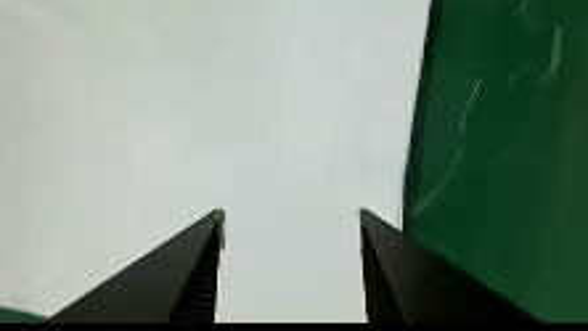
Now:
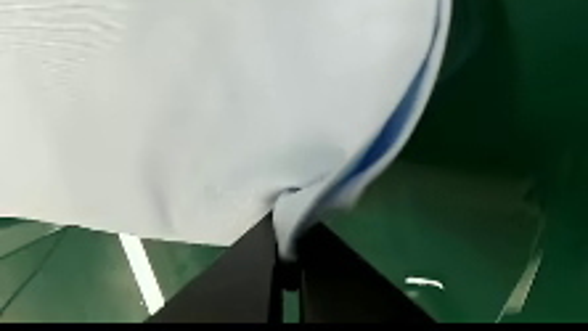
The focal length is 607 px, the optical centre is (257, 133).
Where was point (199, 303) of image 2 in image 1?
on the gripper
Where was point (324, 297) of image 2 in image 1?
on the gripper
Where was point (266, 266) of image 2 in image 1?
on the gripper
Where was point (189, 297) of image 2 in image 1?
on the gripper
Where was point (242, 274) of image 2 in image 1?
on the gripper
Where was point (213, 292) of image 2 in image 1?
on the gripper
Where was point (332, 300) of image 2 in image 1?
on the gripper
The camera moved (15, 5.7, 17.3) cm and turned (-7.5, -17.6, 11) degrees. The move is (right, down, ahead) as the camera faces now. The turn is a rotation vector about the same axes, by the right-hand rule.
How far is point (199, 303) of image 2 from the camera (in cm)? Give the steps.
Same point in image 1: it moves with the camera, so can't triangulate
Estimated depth: about 11.2 cm
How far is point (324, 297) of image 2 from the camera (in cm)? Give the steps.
Same point in image 1: it moves with the camera, so can't triangulate
Estimated depth: about 11.4 cm
